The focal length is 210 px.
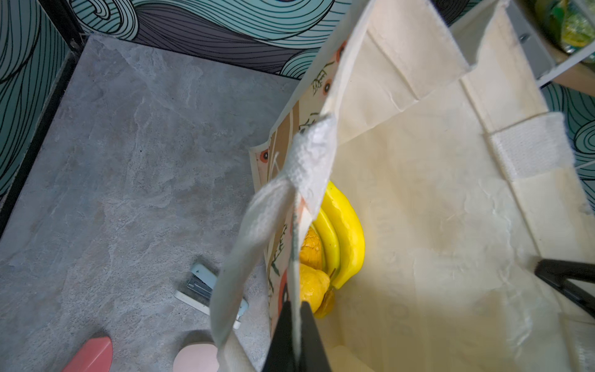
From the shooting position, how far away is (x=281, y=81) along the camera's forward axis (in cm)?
53.8

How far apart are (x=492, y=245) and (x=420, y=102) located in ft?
0.507

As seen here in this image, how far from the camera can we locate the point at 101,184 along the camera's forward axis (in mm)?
341

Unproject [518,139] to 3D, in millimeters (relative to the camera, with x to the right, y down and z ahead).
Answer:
(158, -33, 145)

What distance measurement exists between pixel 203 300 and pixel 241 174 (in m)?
0.215

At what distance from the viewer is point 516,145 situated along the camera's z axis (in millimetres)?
148

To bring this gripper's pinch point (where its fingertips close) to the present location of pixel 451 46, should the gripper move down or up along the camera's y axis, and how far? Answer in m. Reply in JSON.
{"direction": "up", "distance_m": 0.125}

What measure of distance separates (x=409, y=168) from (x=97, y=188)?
1.510ft

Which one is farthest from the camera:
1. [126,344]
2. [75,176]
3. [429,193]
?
[75,176]

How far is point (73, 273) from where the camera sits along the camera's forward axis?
29.2 cm

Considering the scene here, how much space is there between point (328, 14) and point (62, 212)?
1.977 ft

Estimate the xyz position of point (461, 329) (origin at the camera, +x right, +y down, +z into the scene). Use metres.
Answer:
(0.189, 0.145, 0.232)

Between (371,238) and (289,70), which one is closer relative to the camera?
(371,238)

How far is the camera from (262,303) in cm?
34.6

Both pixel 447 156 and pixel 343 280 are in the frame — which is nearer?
pixel 447 156

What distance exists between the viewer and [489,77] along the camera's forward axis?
5.20 inches

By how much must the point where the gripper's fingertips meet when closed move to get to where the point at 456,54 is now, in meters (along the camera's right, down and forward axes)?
(0.095, -0.124, 0.026)

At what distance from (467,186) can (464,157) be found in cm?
3.1

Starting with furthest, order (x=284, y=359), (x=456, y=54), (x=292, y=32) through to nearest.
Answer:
1. (x=292, y=32)
2. (x=456, y=54)
3. (x=284, y=359)

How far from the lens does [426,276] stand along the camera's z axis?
26.1 cm

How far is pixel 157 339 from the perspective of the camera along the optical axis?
293mm

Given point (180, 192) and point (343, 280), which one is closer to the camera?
point (343, 280)

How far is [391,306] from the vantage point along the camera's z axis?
28.1 cm

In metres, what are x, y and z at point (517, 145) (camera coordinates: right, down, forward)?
(0.160, -0.030, 0.148)

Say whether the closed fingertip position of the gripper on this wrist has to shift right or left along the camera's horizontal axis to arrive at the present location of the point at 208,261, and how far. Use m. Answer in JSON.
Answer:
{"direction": "left", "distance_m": 0.140}

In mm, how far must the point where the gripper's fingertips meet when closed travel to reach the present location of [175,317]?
301

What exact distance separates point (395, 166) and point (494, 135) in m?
0.095
